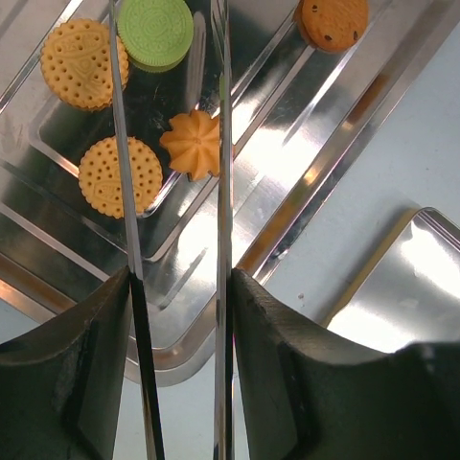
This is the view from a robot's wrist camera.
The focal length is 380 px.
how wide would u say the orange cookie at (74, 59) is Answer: 3.8 cm
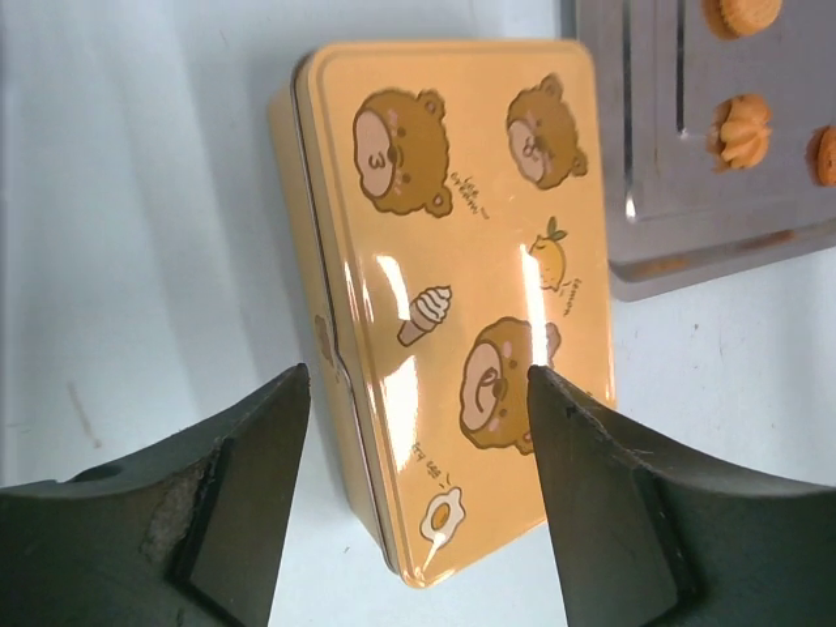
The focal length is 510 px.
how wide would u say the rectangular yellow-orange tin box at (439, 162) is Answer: 12.1 cm
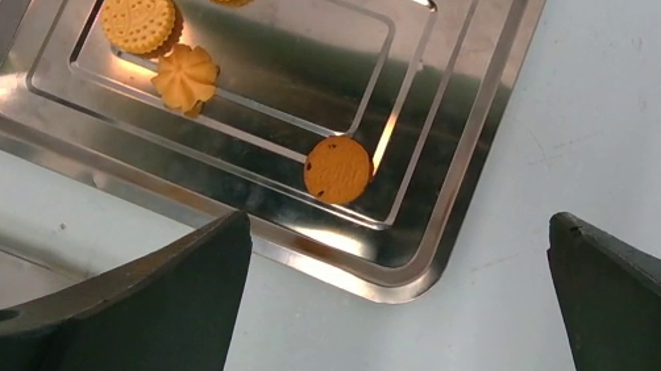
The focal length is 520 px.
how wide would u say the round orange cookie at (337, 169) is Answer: 4.1 cm
